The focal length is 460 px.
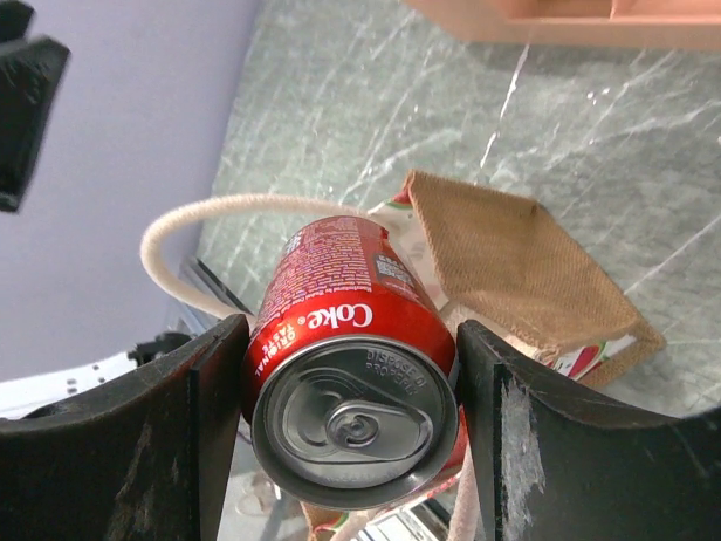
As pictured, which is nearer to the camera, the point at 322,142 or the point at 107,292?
the point at 322,142

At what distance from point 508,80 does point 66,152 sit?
612 millimetres

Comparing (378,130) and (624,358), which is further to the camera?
(378,130)

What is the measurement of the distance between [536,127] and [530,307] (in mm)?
183

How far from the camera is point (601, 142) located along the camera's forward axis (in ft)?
1.07

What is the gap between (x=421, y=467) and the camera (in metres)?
0.12

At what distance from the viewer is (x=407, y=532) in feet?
1.41

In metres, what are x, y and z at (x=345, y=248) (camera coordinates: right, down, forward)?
(-0.005, -0.007, 0.147)

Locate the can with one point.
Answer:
(349,377)

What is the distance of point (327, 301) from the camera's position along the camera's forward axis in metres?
0.12

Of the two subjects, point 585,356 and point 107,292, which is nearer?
point 585,356

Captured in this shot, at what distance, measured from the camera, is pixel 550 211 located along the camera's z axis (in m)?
0.35

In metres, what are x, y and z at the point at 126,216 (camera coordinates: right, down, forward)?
(-0.374, -0.087, 0.746)

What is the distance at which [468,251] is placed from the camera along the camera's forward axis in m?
0.26

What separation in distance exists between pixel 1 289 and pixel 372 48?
2.058 feet

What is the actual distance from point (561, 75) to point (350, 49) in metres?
0.28

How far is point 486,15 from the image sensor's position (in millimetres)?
346

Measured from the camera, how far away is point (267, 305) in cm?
13.6
